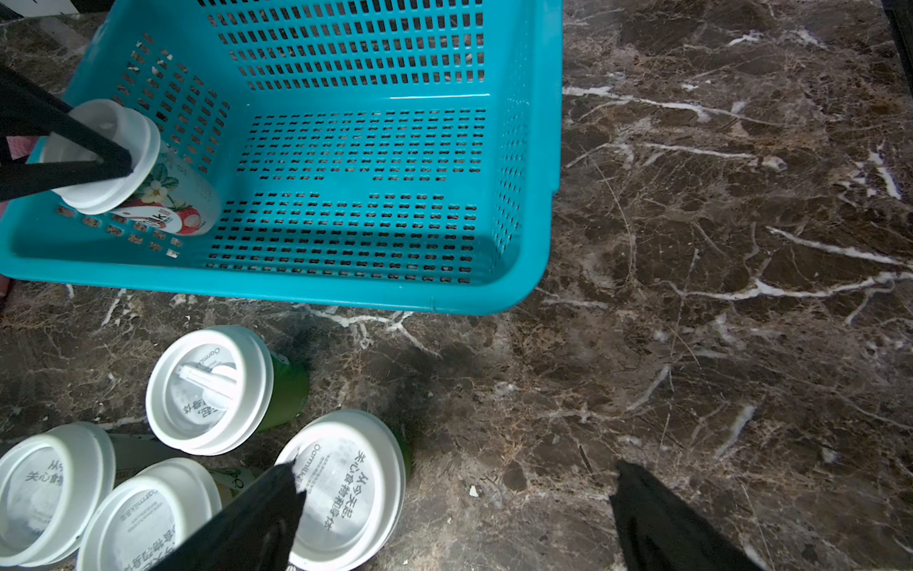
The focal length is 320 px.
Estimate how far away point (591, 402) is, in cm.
22.7
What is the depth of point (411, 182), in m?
0.297
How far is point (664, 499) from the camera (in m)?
0.075
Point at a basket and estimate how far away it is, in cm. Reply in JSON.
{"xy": [366, 122], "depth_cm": 32.5}
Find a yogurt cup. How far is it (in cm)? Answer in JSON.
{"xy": [226, 389], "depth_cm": 19.4}
